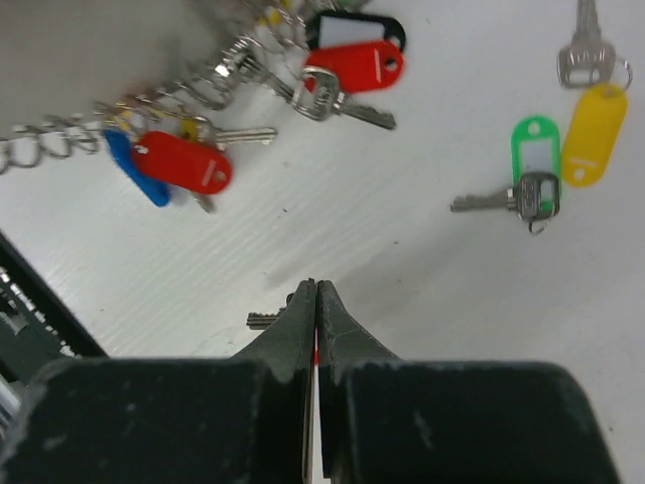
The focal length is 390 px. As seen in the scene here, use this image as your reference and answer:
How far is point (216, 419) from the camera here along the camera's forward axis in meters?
0.031

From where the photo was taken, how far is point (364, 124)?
19.6 cm

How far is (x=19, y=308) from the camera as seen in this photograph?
22.3 cm

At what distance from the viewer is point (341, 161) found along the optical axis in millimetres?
200

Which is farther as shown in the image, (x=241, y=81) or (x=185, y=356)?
(x=185, y=356)

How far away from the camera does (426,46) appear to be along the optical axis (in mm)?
189

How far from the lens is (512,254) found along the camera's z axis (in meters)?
0.203

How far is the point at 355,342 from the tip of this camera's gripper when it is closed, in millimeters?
63

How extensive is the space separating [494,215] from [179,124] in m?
0.167

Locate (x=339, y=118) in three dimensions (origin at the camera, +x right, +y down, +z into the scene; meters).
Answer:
(0.008, -0.062, 0.197)

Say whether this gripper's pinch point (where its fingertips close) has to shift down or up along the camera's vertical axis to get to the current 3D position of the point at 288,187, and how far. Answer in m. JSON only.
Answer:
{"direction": "up", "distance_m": 0.046}

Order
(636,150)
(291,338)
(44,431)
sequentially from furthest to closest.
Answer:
1. (636,150)
2. (291,338)
3. (44,431)

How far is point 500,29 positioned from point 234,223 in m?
0.162

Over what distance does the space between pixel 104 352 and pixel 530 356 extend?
240 mm

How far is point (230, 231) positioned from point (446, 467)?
191 millimetres

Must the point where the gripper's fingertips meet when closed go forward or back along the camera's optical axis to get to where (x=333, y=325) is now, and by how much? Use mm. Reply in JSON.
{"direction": "back", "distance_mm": 51}

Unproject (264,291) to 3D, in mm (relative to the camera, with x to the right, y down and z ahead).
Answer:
(-31, 26, 214)

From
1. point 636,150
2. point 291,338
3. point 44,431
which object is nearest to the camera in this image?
point 44,431

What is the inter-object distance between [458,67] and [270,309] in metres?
0.156

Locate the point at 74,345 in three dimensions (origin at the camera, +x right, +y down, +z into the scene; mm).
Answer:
(-144, 59, 227)

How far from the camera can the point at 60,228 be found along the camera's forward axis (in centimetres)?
21.5

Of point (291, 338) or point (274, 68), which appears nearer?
point (291, 338)

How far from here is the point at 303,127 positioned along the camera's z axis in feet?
0.651

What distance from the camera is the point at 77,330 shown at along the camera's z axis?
225 mm

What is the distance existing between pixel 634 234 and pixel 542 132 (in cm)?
7.1

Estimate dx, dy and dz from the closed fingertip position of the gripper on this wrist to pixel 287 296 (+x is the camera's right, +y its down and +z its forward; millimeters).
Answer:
(-17, 12, 64)

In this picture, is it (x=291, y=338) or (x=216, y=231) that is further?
(x=216, y=231)
